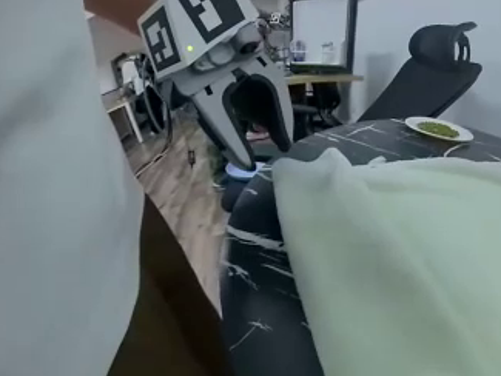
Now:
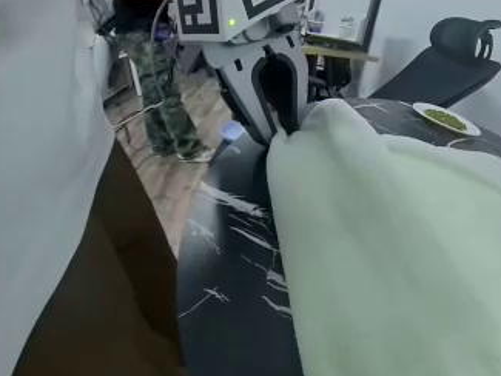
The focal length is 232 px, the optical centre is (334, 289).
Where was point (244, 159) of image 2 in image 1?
[262, 199]
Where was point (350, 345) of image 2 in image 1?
[385, 356]
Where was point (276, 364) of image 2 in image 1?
out of view
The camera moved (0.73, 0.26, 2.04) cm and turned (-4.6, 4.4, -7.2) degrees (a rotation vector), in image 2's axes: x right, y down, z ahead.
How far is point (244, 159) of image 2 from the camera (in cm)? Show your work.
In image 1: (262, 199)
Lens distortion: too large to triangulate
Depth ~ 22.1 cm
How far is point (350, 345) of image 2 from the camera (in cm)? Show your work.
In image 1: (385, 356)
Lens distortion: small
With the camera's turn undone = (385, 356) rotated by (4.6, -4.4, 7.2) degrees = (358, 340)
Parallax in x = 358 - 350 = 8 px, too small to triangulate
Depth ~ 13.0 cm
